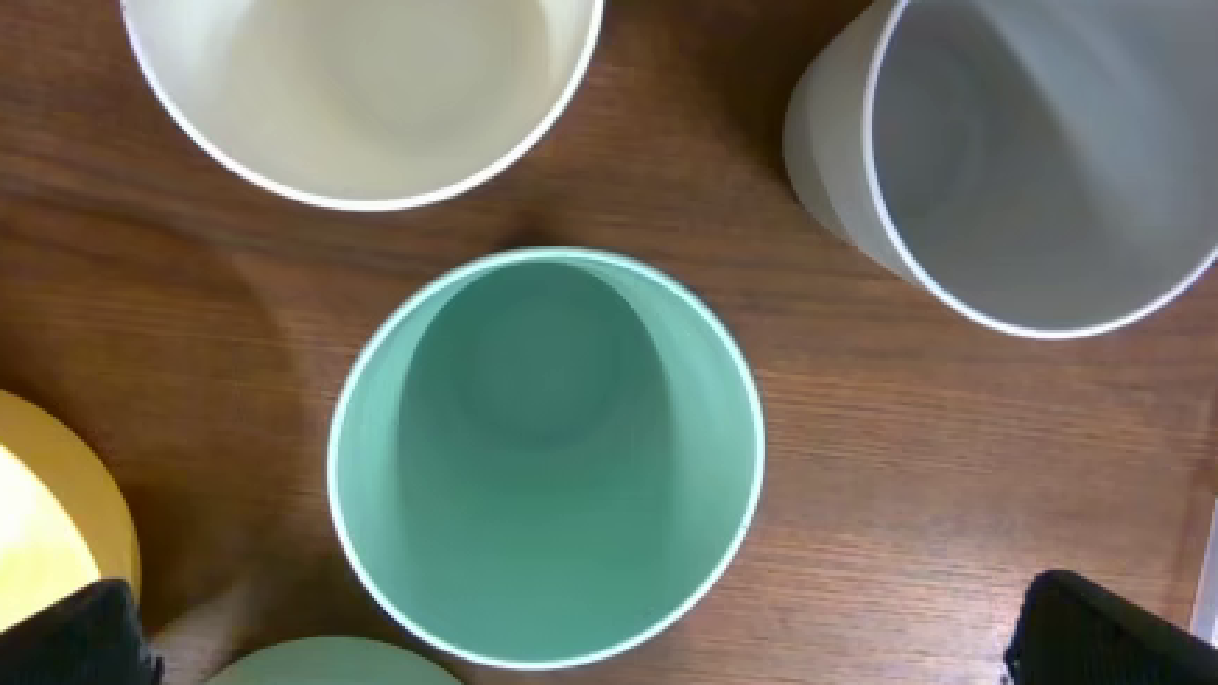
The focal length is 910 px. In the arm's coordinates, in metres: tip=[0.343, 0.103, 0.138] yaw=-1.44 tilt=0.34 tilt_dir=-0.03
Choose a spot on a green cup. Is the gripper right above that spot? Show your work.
Green cup: pixel (548, 431)
Where the gripper would land: (556, 367)
Offset right in the picture ~ -0.002 m
Offset up in the picture ~ -0.018 m
Picture right, in the arm's axes = (cos(yaw), sin(yaw)) = (cos(-1.44), sin(-1.44)) = (0.130, -0.991)
Picture up, in the arm's axes = (-sin(yaw), cos(yaw)) = (0.991, 0.130)
Move = offset right * picture right + offset up * picture up = -0.002 * (0.130, -0.991) + (-0.018) * (0.991, 0.130) = (-0.018, 0.000) m
Target = tip + move = (0.343, 0.103) + (-0.018, 0.000) = (0.325, 0.103) m
Length of the move = sqrt((-0.018)**2 + 0.000**2) = 0.018 m
Lined up (within 0.02 m)? 0.018 < 0.02, so yes
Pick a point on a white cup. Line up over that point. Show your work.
White cup: pixel (1032, 110)
Where the gripper would land: (556, 367)
Offset right in the picture ~ 0.116 m
Offset up in the picture ~ 0.066 m
Picture right, in the arm's axes = (cos(yaw), sin(yaw)) = (cos(-1.44), sin(-1.44)) = (0.130, -0.991)
Picture up, in the arm's axes = (-sin(yaw), cos(yaw)) = (0.991, 0.130)
Move = offset right * picture right + offset up * picture up = 0.116 * (0.130, -0.991) + 0.066 * (0.991, 0.130) = (0.080, -0.106) m
Target = tip + move = (0.343, 0.103) + (0.080, -0.106) = (0.423, -0.003) m
Length of the move = sqrt(0.080**2 + (-0.106)**2) = 0.133 m
Lined up already (within 0.02 m)? 0.133 >= 0.02, so no
